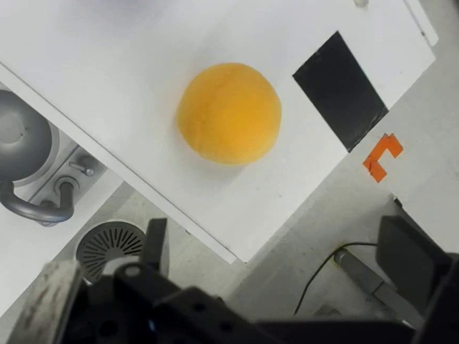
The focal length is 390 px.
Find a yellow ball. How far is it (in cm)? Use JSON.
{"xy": [230, 103], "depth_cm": 23.2}
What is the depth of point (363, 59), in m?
0.315
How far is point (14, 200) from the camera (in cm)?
47.9
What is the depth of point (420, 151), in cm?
158.4
